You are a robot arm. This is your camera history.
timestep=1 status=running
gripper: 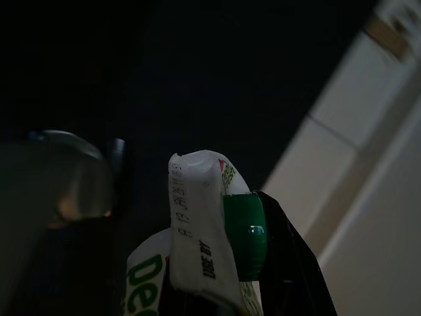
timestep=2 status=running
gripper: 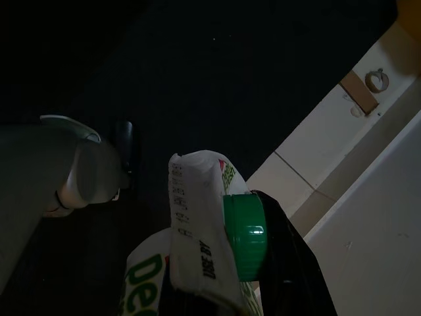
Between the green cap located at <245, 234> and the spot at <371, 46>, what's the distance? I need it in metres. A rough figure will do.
The real-world distance between the green cap located at <245, 234> and the spot at <371, 46> is approximately 0.80 m.
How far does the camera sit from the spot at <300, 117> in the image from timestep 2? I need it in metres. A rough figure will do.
The spot at <300, 117> in the image from timestep 2 lies at roughly 0.69 m from the camera.
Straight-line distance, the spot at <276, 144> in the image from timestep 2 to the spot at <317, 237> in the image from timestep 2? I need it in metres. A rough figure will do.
The distance separating the spot at <276, 144> in the image from timestep 2 and the spot at <317, 237> in the image from timestep 2 is roughly 0.24 m.
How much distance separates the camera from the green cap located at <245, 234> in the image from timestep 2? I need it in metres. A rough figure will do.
The distance between the lens and the green cap located at <245, 234> in the image from timestep 2 is 0.07 m.
